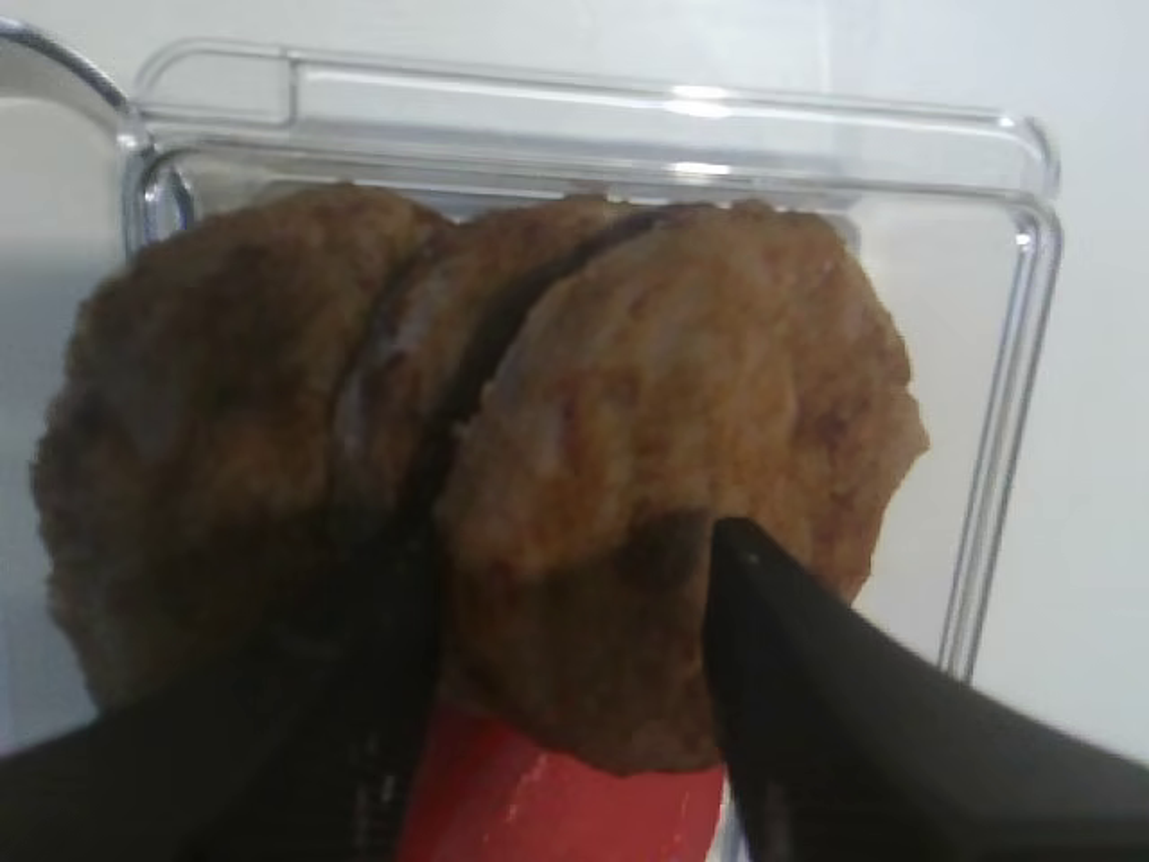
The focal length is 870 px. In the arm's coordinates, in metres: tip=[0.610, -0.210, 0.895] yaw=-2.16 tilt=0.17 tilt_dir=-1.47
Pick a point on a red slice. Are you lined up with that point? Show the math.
Red slice: at (496, 798)
Going straight down, the gripper lands at: (576, 583)
Gap right in the image ≈ -0.010 m
Gap up in the image ≈ -0.053 m
Image right, in the arm's axes = (cos(yaw), sin(yaw)) = (cos(-2.16), sin(-2.16)) = (-0.556, -0.831)
Image up, in the arm's axes = (-sin(yaw), cos(yaw)) = (0.831, -0.556)
Move = gap right × image right + gap up × image up = -0.010 × (-0.556, -0.831) + (-0.053) × (0.831, -0.556) = (-0.038, 0.038) m
Goal = tip + move = (0.610, -0.210) + (-0.038, 0.038) = (0.572, -0.172) m
Length of the move = √((-0.038)² + 0.038²) = 0.054 m
Lined up (within 0.02 m)? 0.054 ≥ 0.02, so no
